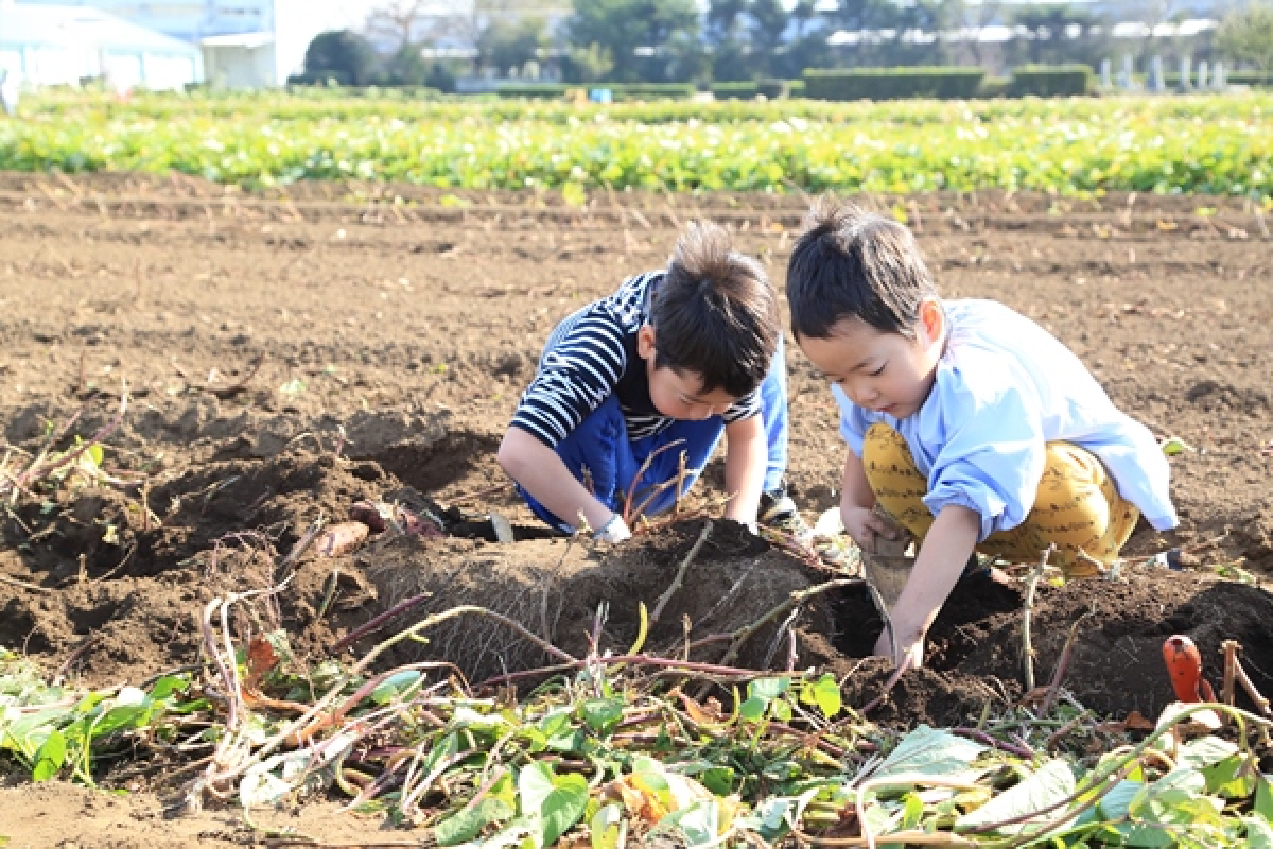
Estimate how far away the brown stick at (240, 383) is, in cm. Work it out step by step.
Opposite edges: (210, 393), (266, 353)
Physical size ≈ 24.1 cm
Apparent size = √((266 - 210)² + (393 - 353)²) = 69 px
Focal length ≈ 1430 px
Depth = focal length · physical size / apparent size = 1430 · 24.1 / 69 = 499.5 cm
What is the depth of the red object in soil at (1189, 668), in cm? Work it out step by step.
Opposite edges: (1172, 635), (1198, 702)
Physical size ≈ 11.1 cm
Apparent size = √((1198 - 1172)² + (702 - 635)²) = 72 px
Depth = focal length · physical size / apparent size = 1430 · 11.1 / 72 = 220.5 cm
